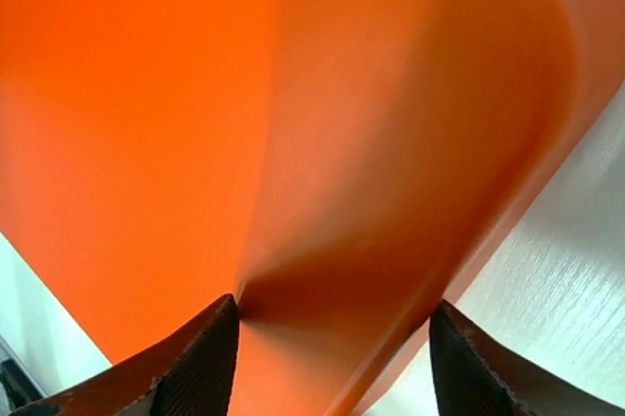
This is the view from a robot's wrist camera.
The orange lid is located two inches from the end effector's fingertips.
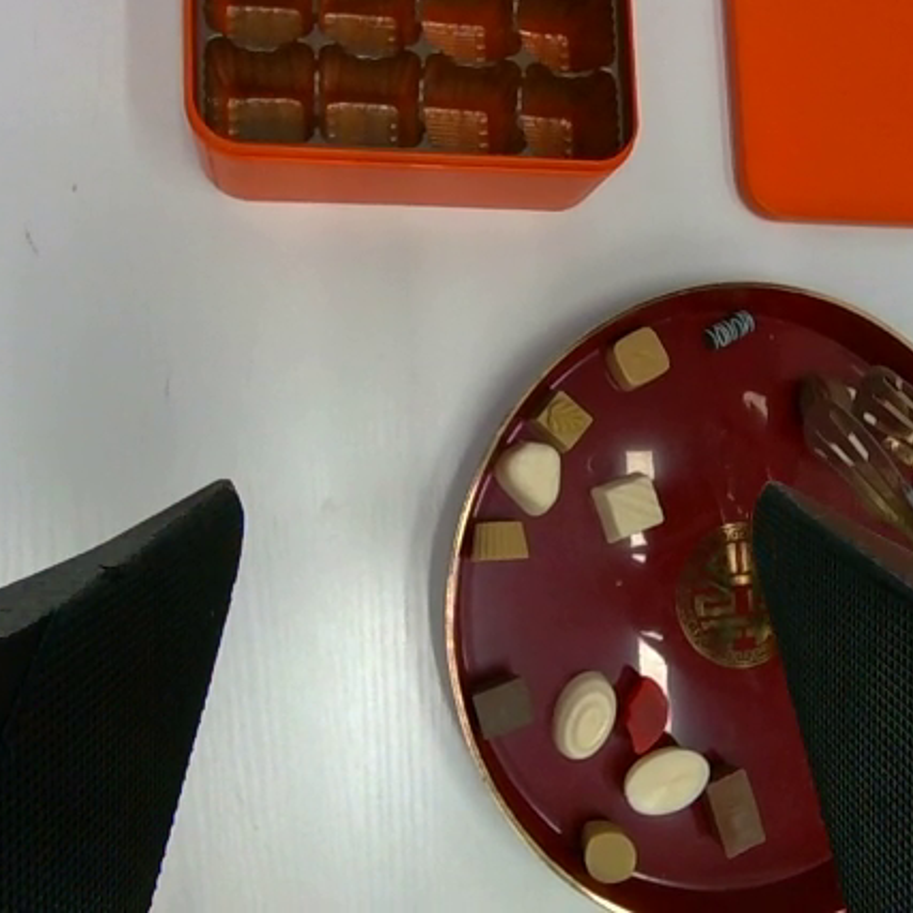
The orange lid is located seventeen inches from the end effector's fingertips.
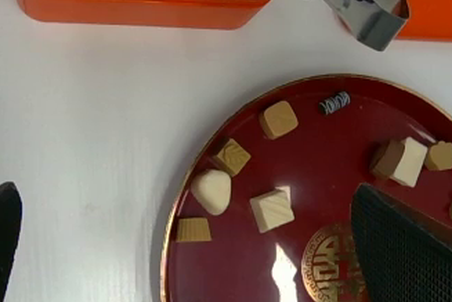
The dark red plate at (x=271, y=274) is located eleven inches from the end effector's fingertips.
